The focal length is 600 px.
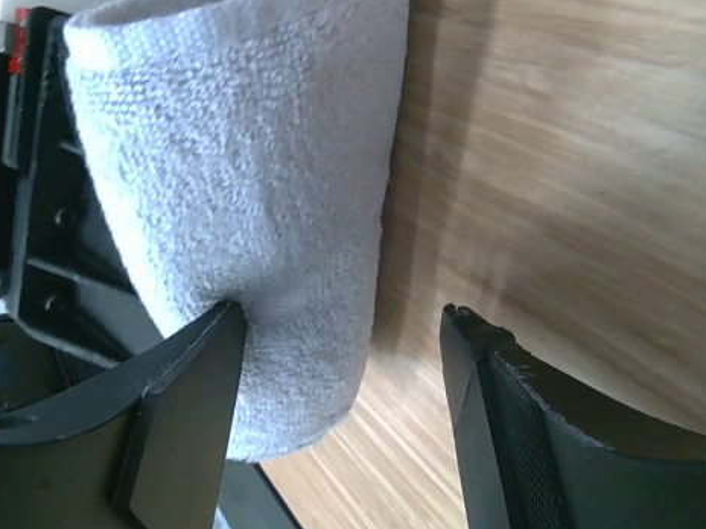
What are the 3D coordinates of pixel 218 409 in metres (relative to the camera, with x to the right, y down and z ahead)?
(-0.028, 0.031, 0.126)

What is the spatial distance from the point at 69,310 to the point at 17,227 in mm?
32

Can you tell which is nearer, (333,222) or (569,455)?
(569,455)

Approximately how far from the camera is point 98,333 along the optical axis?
0.632 feet

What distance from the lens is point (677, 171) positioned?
103 millimetres

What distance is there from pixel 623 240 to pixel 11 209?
18.6cm

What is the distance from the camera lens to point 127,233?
0.423ft

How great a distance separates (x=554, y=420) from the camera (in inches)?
3.15

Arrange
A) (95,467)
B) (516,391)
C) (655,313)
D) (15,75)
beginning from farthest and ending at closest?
(15,75) > (655,313) > (516,391) > (95,467)

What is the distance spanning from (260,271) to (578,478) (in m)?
0.09

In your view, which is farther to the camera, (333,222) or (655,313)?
(333,222)

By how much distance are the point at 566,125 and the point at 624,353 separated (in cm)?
4.8

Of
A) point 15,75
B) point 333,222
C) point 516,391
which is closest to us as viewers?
point 516,391

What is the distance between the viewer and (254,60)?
10.7 cm

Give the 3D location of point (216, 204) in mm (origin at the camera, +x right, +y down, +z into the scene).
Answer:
(-28, -12, 122)

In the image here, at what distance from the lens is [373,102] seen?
131 mm

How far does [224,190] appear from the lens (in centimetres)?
12.0

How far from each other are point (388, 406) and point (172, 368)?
0.398ft

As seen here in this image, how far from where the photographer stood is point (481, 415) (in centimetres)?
11.2

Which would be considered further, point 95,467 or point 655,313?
point 655,313

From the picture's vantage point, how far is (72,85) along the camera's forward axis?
0.11 m

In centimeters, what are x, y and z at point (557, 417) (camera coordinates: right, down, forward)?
(2.8, 2.1, 8.2)

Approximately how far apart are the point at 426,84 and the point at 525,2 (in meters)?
0.04
